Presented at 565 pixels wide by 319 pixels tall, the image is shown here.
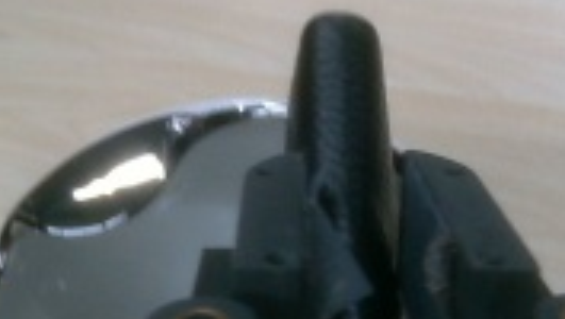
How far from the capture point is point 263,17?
366 mm

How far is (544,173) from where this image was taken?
0.824 feet

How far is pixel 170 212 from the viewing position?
167mm

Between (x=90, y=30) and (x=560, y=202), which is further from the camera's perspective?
(x=90, y=30)

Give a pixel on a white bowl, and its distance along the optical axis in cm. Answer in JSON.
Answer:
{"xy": [90, 259], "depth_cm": 16.8}

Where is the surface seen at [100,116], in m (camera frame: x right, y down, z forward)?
(-0.097, -0.023, 0.372)

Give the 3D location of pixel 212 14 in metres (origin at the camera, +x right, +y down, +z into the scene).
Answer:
(-0.039, -0.080, 0.385)

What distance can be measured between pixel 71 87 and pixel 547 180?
0.266m

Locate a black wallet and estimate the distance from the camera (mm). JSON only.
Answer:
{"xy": [346, 148], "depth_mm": 109}

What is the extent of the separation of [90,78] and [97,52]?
21mm

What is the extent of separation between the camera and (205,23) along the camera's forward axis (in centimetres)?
38.3

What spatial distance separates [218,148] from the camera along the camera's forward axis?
0.168m

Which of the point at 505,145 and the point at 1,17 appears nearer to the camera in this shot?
the point at 505,145

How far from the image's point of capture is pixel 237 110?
0.169 metres

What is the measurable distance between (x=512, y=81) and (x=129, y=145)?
0.576 ft

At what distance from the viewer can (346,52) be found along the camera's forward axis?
138 mm

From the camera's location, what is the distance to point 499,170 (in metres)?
0.259

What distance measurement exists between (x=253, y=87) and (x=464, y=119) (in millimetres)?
107

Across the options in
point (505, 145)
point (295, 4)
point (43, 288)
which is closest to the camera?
point (43, 288)
